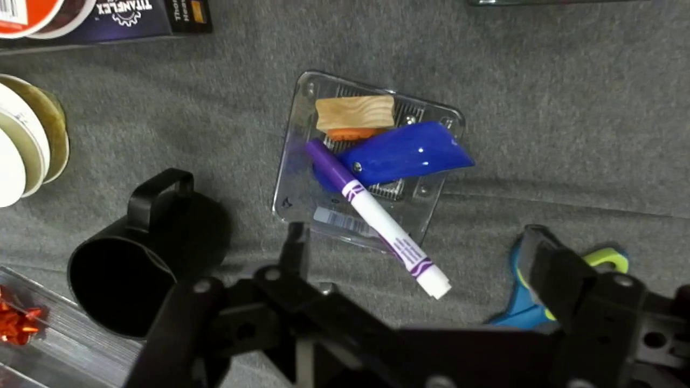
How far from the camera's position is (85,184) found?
14.44 inches

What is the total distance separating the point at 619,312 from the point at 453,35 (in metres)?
0.24

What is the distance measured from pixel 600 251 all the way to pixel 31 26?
424 mm

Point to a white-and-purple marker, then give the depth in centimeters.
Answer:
(377, 215), 26.0 centimeters

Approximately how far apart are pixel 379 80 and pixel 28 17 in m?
0.22

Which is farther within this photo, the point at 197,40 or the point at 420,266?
the point at 197,40

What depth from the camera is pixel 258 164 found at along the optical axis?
338 mm

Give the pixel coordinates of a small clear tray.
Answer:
(296, 196)

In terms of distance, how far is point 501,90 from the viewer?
11.37 inches

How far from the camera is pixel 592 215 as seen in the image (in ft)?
1.03

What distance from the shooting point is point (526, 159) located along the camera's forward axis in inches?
11.97

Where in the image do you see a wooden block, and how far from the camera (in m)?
[356,112], 0.256 m

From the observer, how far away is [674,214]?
304 mm

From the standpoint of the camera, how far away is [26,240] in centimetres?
39.8

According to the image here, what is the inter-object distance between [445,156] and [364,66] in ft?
0.35

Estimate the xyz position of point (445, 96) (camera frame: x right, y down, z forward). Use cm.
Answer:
(7.6, -7.5, 29.7)

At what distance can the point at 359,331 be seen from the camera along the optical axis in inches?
3.38

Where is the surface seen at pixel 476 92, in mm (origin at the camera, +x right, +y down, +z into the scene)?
(97, -77, 292)

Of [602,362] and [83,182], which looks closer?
[602,362]

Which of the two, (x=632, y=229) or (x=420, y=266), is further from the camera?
(x=632, y=229)
